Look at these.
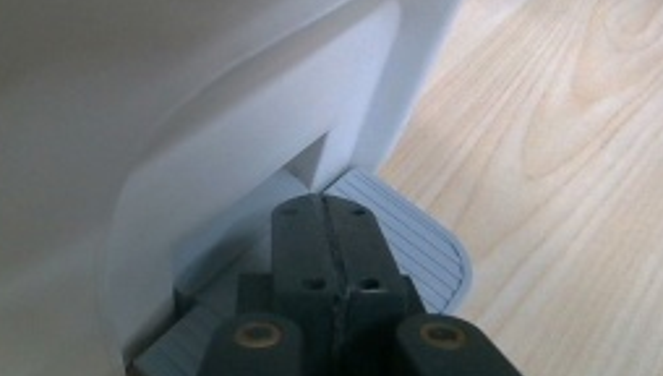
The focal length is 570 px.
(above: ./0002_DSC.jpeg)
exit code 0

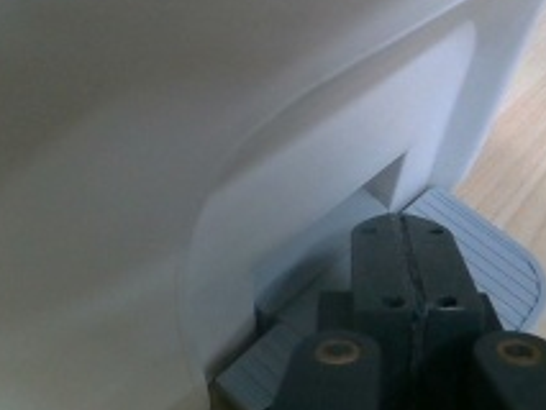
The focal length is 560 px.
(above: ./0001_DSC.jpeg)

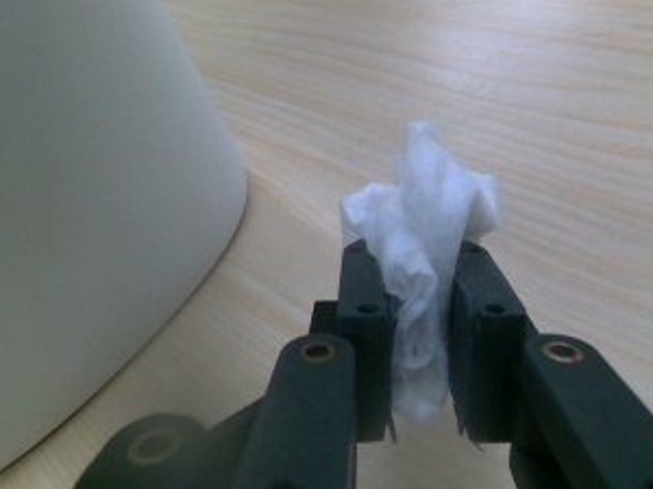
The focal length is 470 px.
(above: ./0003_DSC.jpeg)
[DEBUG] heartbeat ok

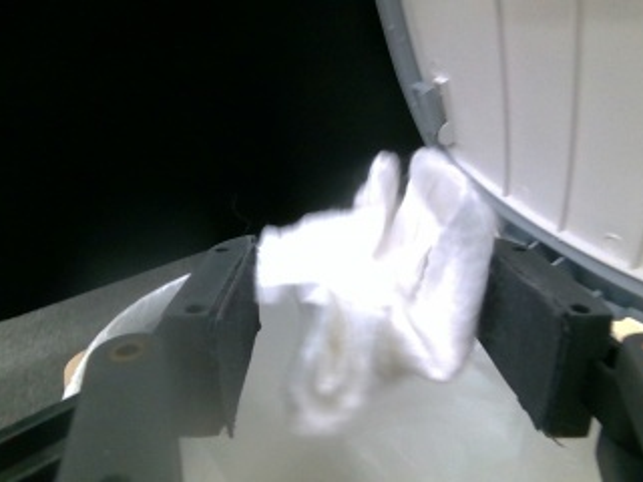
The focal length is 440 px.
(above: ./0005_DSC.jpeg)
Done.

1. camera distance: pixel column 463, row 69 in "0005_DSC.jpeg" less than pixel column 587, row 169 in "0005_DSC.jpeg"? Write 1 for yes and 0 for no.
0
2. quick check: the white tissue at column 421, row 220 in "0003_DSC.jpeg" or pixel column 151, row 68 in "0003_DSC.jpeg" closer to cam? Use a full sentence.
Depth-wise, of the white tissue at column 421, row 220 in "0003_DSC.jpeg" and pixel column 151, row 68 in "0003_DSC.jpeg", the nearer is the white tissue at column 421, row 220 in "0003_DSC.jpeg".
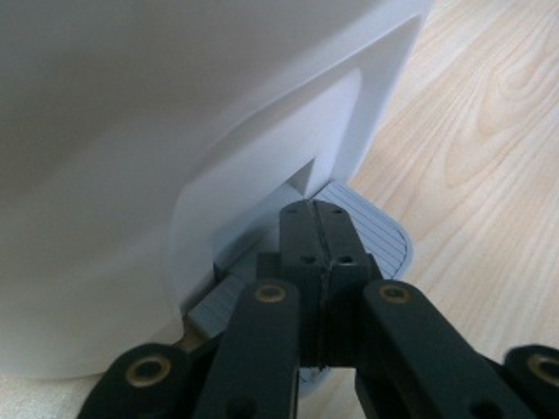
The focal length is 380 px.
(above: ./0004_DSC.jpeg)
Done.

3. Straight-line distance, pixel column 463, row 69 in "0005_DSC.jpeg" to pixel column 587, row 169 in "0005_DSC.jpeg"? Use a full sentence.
The direct distance between pixel column 463, row 69 in "0005_DSC.jpeg" and pixel column 587, row 169 in "0005_DSC.jpeg" works out to 7.2 centimetres.
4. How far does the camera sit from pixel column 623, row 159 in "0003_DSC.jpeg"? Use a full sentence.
The z-distance from the camera to pixel column 623, row 159 in "0003_DSC.jpeg" is 16.6 centimetres.
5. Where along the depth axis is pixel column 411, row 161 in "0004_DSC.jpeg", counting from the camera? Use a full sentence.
The range from the camera to pixel column 411, row 161 in "0004_DSC.jpeg" is 18.5 centimetres.
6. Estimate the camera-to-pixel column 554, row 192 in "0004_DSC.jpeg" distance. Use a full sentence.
Pixel column 554, row 192 in "0004_DSC.jpeg" lies at roughly 18.0 centimetres from the camera.
